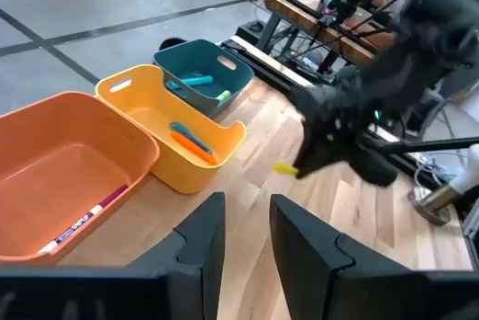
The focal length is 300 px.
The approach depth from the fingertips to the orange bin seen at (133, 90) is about 393 mm.
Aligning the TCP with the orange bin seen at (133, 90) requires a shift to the left.
